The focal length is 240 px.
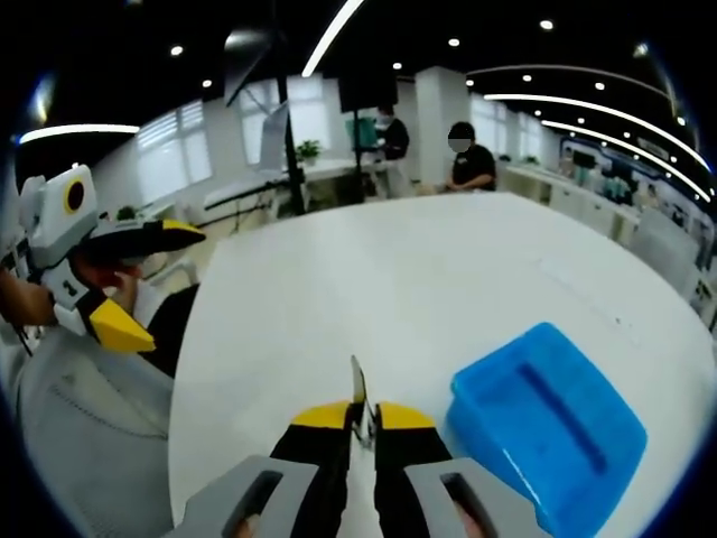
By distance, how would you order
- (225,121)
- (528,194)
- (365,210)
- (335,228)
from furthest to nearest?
(225,121)
(528,194)
(365,210)
(335,228)

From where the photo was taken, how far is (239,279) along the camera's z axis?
380 mm

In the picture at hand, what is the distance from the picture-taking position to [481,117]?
3.43 meters

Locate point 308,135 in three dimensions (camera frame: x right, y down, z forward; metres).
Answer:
(-0.914, -2.598, 3.418)

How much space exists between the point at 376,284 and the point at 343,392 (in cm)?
17.5

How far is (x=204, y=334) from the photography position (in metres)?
0.27

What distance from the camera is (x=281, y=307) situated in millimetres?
307

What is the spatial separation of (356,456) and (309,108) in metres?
4.46

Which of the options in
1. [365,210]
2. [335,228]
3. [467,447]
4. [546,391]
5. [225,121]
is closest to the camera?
[467,447]

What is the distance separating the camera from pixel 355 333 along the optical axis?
0.26 m

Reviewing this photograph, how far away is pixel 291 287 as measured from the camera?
347mm

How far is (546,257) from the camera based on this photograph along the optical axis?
0.38m

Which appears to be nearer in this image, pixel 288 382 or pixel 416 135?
pixel 288 382

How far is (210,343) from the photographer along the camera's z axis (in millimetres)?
253

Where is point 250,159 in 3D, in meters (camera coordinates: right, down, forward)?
(-1.975, -2.240, 3.445)

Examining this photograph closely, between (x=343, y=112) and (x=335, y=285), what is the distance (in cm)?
177.7

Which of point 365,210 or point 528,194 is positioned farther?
point 528,194

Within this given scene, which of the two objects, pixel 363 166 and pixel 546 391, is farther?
pixel 363 166

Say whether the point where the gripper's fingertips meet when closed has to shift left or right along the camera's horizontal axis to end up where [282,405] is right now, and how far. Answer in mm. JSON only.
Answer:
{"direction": "left", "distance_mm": 75}

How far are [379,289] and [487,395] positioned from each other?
199 millimetres

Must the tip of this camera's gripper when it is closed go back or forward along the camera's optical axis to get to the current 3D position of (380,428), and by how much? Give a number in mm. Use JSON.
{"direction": "back", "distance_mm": 49}

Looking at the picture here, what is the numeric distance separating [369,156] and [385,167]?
0.21 m

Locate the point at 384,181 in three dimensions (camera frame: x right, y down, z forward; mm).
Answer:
(228, -1033, 2169)

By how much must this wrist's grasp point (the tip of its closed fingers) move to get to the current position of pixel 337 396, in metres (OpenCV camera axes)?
(-0.025, 0.037, 0.070)

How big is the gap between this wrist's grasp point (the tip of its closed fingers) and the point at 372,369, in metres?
0.10

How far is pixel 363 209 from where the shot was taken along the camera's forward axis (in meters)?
0.66

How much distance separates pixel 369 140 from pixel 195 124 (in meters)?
3.73
